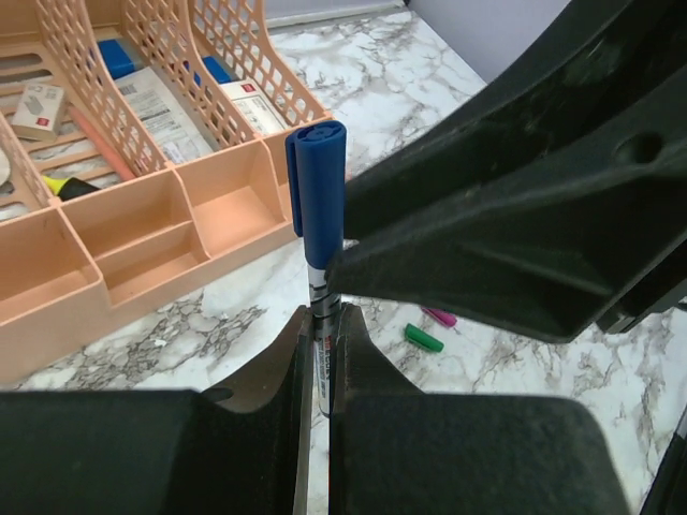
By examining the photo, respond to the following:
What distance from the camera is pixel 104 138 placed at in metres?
0.391

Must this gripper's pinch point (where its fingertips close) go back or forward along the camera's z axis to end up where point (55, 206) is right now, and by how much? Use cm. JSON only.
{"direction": "forward", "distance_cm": 12.1}

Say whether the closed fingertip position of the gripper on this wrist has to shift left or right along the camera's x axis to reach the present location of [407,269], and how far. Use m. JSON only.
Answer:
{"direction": "right", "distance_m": 0.023}

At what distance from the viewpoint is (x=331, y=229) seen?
110 mm

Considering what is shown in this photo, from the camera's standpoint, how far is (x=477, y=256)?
0.111m

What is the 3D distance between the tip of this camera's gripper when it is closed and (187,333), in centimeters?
23.8

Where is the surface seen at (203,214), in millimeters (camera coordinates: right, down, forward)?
(-129, -44, 375)

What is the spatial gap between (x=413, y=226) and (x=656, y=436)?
527 millimetres

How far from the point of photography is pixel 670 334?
0.559m

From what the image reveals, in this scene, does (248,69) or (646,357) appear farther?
(646,357)

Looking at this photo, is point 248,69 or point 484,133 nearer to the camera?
point 484,133

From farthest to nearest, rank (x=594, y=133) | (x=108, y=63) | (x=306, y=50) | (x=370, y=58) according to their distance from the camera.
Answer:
(x=370, y=58), (x=306, y=50), (x=108, y=63), (x=594, y=133)

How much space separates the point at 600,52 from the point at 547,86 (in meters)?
0.016

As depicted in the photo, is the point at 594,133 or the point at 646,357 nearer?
the point at 594,133

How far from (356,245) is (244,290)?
0.286 metres

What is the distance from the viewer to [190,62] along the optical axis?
0.388 meters

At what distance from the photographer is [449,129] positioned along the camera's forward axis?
0.419 feet

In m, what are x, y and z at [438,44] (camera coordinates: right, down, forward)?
(0.156, -0.375, 0.717)

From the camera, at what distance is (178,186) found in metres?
0.318

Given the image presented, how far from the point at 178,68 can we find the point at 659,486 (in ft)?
2.129

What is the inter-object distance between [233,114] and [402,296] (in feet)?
1.030

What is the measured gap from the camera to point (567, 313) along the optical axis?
0.426 ft

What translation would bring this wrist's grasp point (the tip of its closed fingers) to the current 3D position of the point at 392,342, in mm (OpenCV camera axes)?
(51, 59, 260)

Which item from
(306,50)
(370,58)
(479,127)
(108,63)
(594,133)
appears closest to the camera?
(594,133)

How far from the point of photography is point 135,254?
1.041 feet

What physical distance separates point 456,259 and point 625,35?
78mm

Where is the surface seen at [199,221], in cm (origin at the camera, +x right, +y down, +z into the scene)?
(-13.1, -3.7, 37.0)
